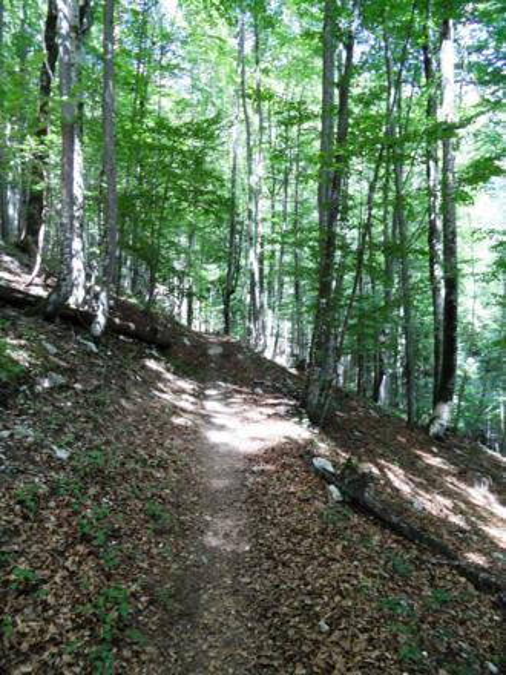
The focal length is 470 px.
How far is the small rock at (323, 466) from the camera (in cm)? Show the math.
Endpoints: (312, 463), (334, 468)
True size ~ 24.3 cm
Size in the image = sqrt((334 - 312)**2 + (468 - 463)**2) = 23 px
Depth = focal length * true size / size in the image = 470 * 24.3 / 23 = 496.6 cm
